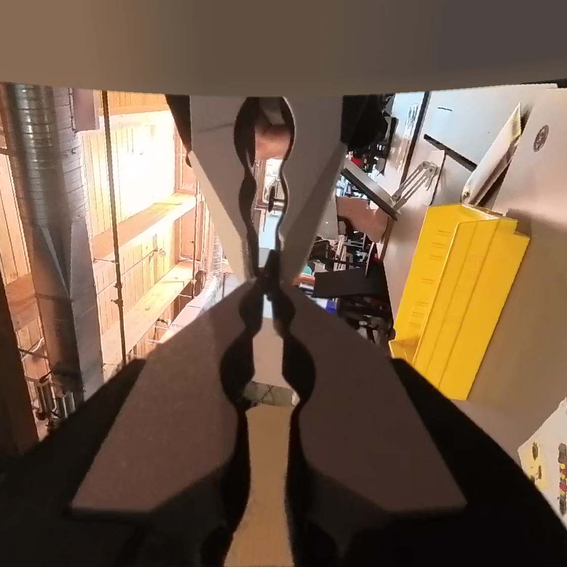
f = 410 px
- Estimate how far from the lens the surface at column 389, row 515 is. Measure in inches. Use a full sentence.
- Measured from the camera, the surface at column 389, row 515 is 2.4 inches away.
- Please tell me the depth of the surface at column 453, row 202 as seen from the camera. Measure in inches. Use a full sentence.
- In this image, the depth of the surface at column 453, row 202 is roughly 42.5 inches.
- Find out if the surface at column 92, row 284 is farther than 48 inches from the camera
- Yes
